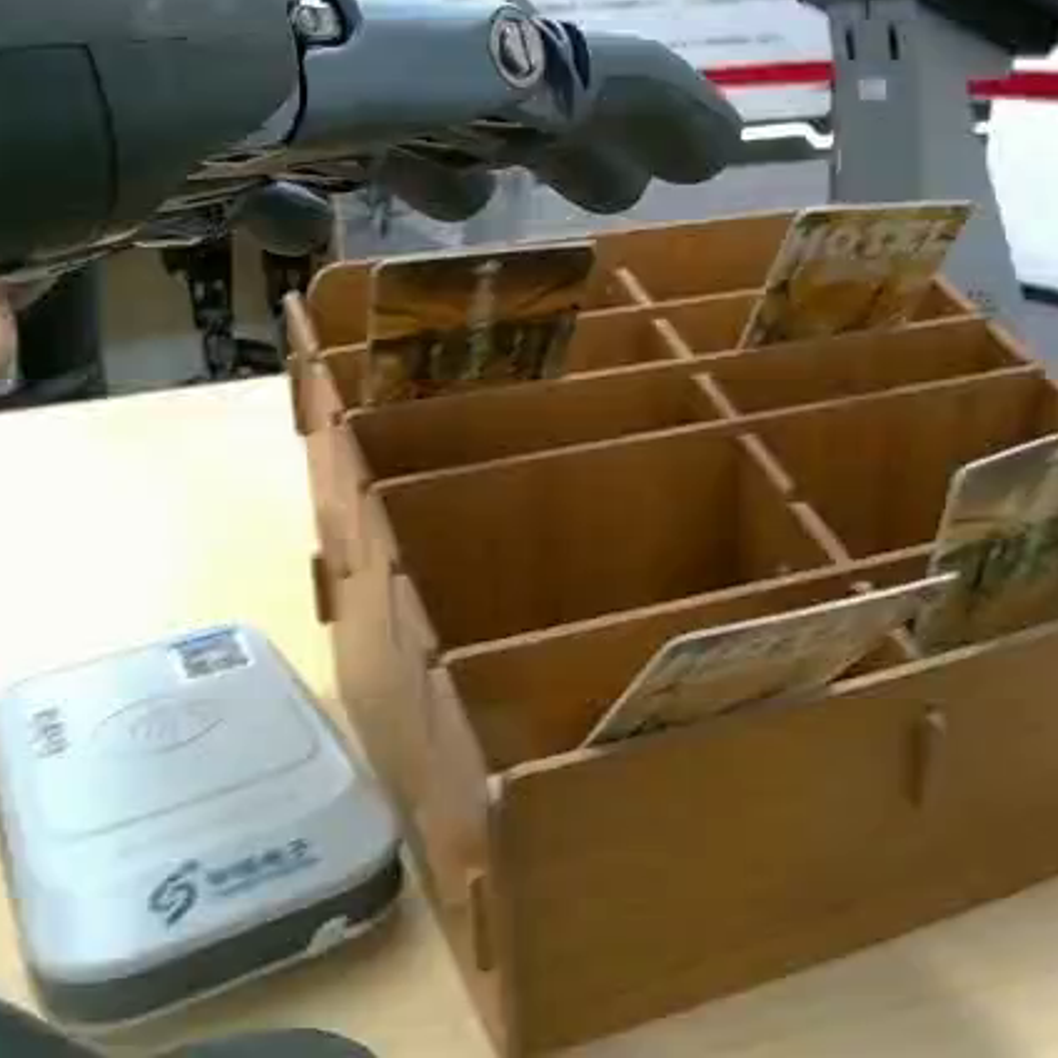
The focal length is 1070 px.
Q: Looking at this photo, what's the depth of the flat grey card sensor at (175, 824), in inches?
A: 9.8
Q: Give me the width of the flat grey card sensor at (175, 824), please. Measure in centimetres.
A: 8.2
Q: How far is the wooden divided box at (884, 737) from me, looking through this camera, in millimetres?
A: 219
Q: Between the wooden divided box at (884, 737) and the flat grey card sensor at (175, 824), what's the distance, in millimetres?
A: 159
